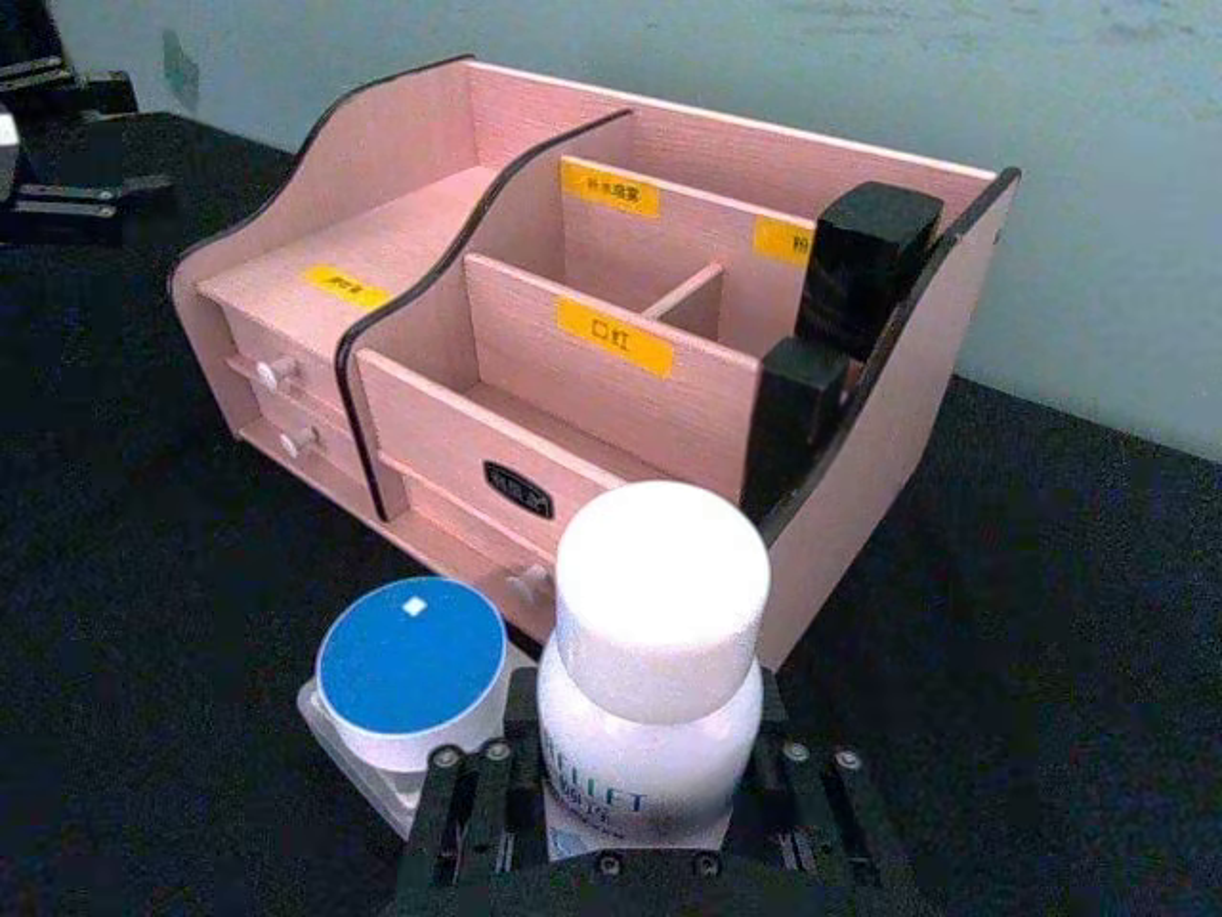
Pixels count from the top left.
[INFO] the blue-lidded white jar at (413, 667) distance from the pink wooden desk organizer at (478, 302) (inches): 5.9
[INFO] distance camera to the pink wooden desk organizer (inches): 11.8
